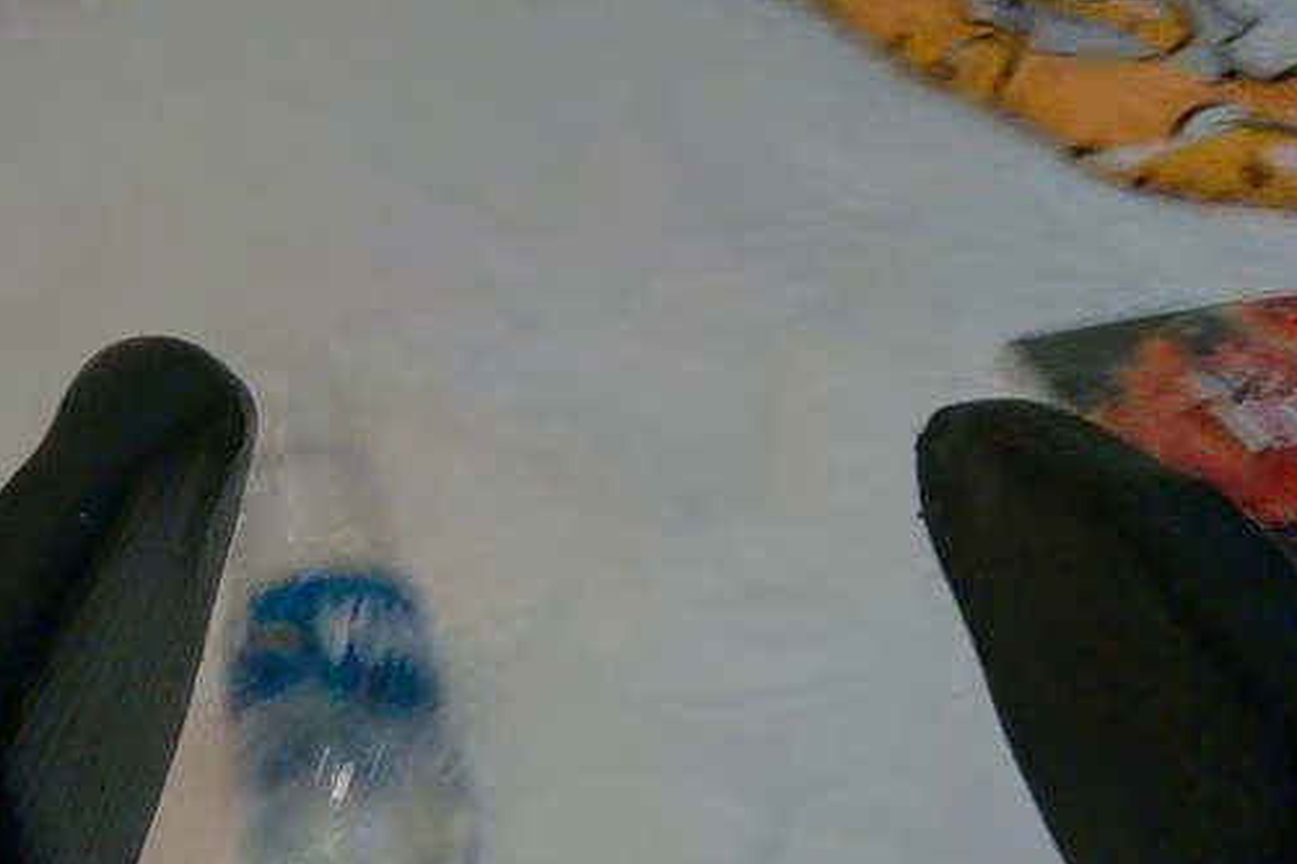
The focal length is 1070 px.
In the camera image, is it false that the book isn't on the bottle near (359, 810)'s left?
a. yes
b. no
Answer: b
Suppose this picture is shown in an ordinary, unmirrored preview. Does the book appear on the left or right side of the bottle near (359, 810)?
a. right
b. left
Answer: a
